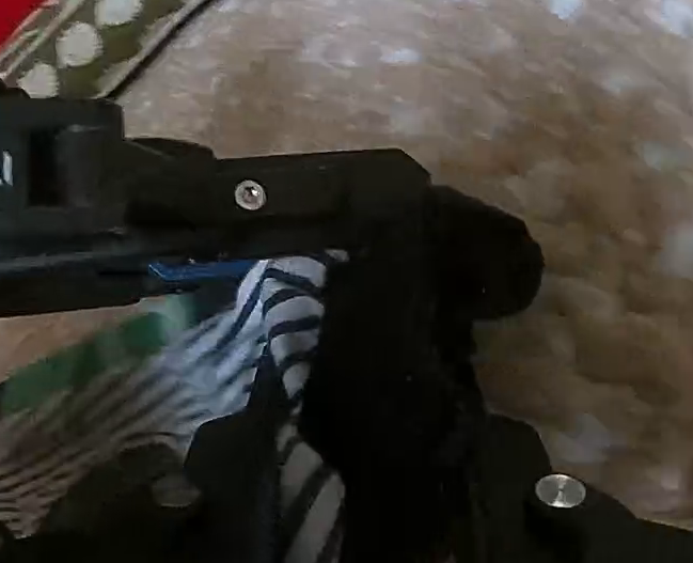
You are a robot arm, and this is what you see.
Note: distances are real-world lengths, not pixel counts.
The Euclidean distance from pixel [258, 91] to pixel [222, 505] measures 26 centimetres.
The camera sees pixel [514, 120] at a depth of 17 centimetres.
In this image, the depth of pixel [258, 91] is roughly 31 centimetres.
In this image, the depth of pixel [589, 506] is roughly 8 centimetres.
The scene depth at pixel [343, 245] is 12 centimetres.
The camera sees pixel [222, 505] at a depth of 8 centimetres.
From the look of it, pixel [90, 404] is 22 centimetres from the camera.
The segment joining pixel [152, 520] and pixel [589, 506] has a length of 6 centimetres.
